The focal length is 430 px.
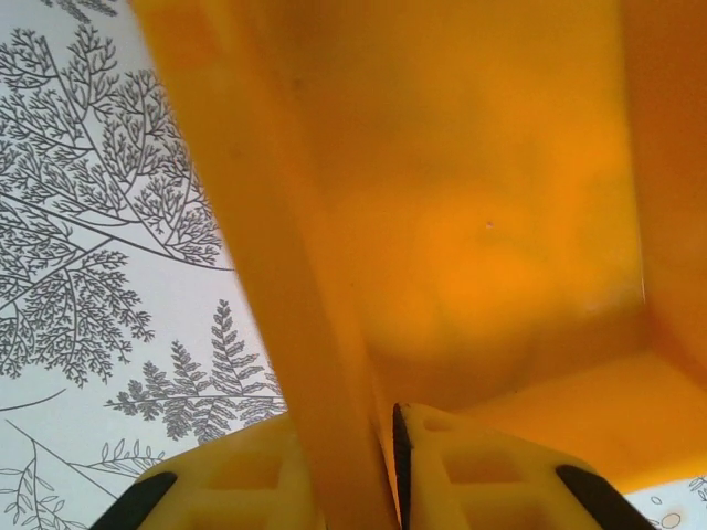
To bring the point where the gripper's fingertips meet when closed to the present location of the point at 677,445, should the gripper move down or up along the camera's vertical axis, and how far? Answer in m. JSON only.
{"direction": "down", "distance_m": 0.019}

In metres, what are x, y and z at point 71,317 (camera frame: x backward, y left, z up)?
(-0.133, 0.089, -0.016)

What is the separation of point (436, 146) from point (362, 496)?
99 millimetres

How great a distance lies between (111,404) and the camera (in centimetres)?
14.3

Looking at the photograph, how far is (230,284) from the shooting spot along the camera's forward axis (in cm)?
13.5

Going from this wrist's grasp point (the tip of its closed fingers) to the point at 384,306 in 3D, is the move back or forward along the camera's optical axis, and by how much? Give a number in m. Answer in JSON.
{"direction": "forward", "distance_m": 0.048}

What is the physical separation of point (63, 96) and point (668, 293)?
7.55 inches

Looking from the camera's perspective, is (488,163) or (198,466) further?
(488,163)

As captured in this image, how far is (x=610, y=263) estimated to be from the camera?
14.4 centimetres

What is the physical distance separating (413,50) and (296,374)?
0.101 meters

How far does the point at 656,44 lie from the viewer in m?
0.119

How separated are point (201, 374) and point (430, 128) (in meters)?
0.108

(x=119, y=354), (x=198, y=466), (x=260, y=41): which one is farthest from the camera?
(x=119, y=354)

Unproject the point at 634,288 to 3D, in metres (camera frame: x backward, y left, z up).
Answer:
(-0.148, -0.096, -0.008)

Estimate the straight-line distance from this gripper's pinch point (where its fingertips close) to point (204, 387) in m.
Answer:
0.074

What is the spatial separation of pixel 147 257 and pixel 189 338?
0.029 metres

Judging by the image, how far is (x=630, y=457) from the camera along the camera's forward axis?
5.04 inches

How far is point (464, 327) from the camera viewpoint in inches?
5.75

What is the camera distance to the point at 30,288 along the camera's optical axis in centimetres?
13.0

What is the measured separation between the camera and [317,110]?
0.404 feet

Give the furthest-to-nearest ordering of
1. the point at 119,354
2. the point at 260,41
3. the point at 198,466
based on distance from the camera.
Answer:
the point at 119,354, the point at 260,41, the point at 198,466

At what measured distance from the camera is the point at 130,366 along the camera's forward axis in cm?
14.0

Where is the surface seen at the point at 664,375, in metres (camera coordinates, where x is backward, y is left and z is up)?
(-0.145, -0.105, -0.038)

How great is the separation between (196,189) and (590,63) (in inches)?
4.82

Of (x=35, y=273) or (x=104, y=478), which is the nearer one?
(x=35, y=273)

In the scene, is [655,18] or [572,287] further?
[572,287]

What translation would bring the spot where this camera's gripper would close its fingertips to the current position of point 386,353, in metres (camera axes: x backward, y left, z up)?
(-0.052, -0.008, 0.005)
